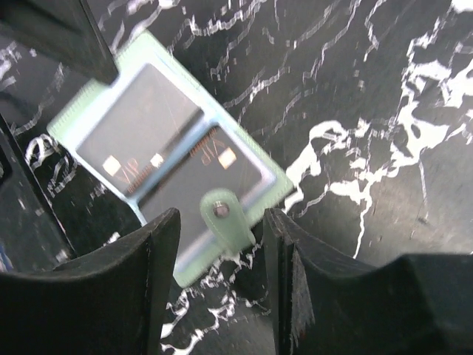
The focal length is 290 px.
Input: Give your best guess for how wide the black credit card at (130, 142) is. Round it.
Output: ~5 cm
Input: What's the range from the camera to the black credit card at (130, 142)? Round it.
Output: ~20 cm
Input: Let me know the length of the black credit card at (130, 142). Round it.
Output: ~8 cm
